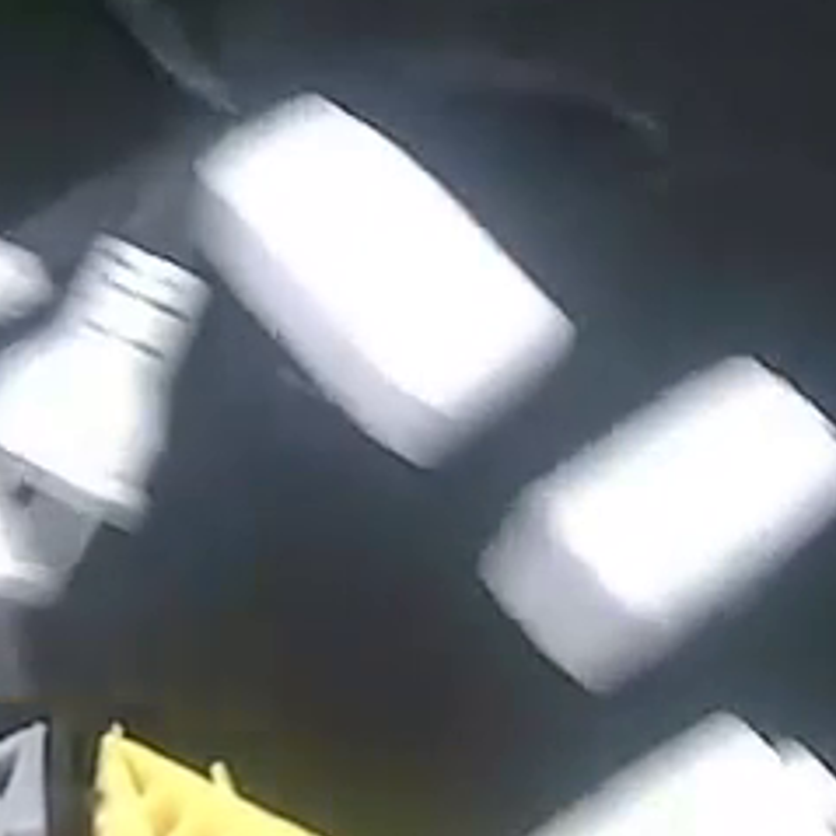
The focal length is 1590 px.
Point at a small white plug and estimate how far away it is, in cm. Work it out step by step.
Pixel: (683, 508)
Edges: (522, 626), (813, 408)
Apparent span = √((813 − 522)² + (626 − 408)²) = 364 px
True span ≈ 5.3 cm
Distance = focal length × true span ÷ apparent span = 1590 × 5.3 ÷ 364 = 23.2 cm
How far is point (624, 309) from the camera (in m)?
0.270
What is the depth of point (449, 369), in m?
0.236
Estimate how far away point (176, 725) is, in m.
0.225
